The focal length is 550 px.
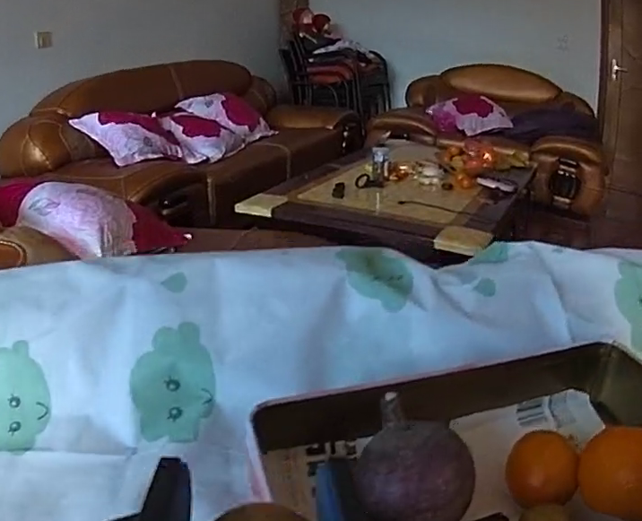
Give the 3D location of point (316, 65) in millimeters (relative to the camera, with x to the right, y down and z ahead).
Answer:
(-8, -1479, 3990)

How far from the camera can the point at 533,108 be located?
354.4 cm

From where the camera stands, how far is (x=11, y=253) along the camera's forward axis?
966 mm

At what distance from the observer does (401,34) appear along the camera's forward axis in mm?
4192

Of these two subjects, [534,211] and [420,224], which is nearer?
[420,224]

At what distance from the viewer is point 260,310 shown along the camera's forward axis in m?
0.280

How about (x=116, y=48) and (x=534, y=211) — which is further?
(x=534, y=211)

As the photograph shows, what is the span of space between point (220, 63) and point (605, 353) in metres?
3.596

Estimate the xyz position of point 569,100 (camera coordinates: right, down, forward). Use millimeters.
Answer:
(1798, -1182, 3556)

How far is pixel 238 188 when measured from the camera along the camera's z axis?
2473 millimetres

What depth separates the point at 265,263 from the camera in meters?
0.297

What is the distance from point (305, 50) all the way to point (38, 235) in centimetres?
342.8

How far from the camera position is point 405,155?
2.309 m

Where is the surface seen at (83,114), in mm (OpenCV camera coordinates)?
(-1112, -736, 2410)

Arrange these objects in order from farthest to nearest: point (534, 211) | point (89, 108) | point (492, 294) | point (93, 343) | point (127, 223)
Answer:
point (534, 211)
point (89, 108)
point (127, 223)
point (492, 294)
point (93, 343)

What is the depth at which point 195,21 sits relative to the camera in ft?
11.348

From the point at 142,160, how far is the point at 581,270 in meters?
2.173

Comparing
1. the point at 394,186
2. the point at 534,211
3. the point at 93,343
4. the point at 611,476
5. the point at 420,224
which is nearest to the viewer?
the point at 611,476

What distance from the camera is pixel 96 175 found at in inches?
81.39

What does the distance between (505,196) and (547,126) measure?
1788mm

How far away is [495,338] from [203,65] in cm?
340.2

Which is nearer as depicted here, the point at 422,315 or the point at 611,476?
the point at 611,476

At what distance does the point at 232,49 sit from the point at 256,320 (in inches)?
156.44
